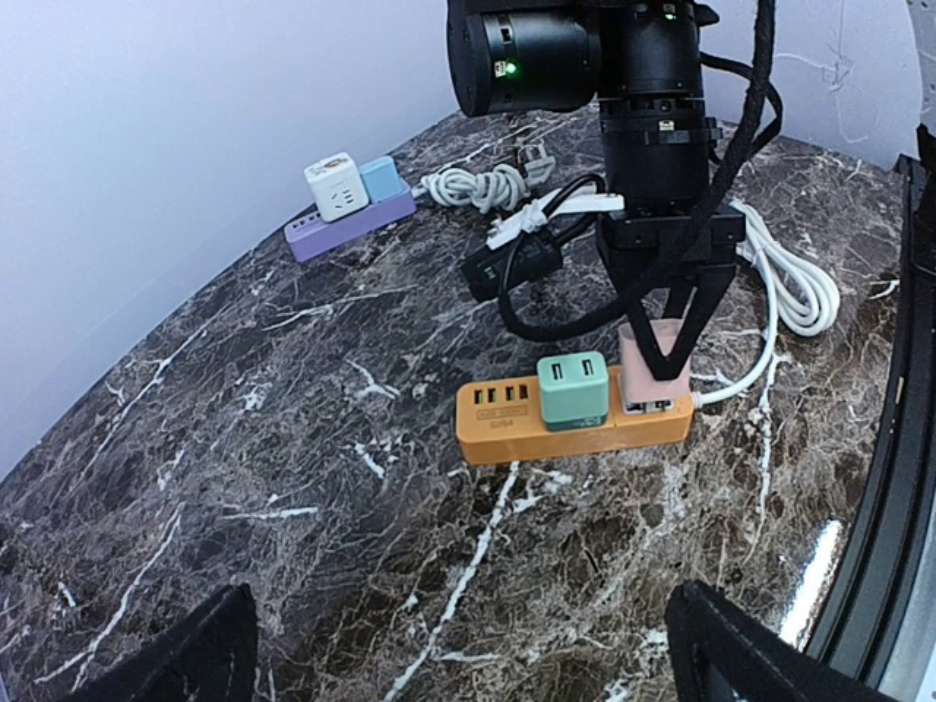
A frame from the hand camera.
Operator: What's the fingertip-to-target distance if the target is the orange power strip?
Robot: Approx. 236 mm.
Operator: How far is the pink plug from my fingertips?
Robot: Approx. 224 mm.
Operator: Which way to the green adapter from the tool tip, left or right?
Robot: Right.
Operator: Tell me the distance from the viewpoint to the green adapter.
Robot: Approx. 278 mm.
